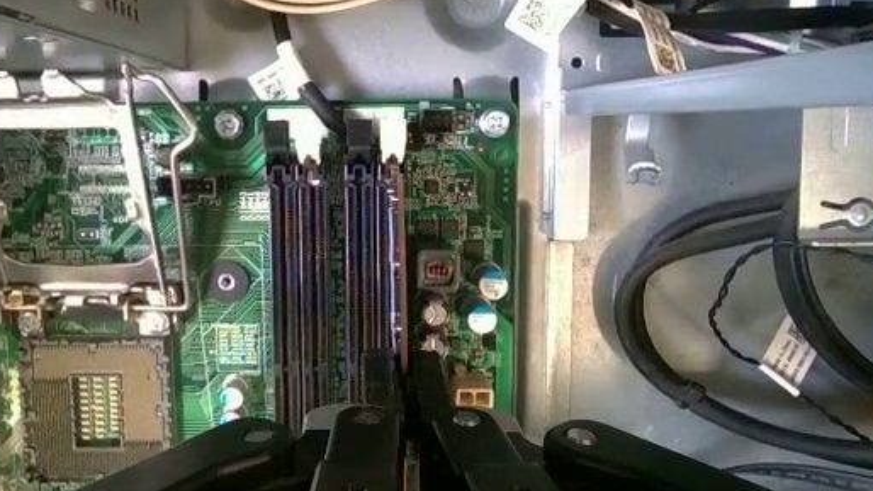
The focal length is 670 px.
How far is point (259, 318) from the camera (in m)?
0.187
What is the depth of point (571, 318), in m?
0.202
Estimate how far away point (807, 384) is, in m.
0.198
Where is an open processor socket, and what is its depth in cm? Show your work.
Position in the image: (92, 403)
Endpoints: (28, 411), (169, 409)
Size in the image = √((169 − 28)² + (411 − 409)²) = 141 px
Actual size ≈ 4.0 cm
Depth = focal length × actual size / size in the image = 670 × 4.0 / 141 = 19.0 cm
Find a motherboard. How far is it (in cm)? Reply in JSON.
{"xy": [466, 199], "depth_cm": 18.4}
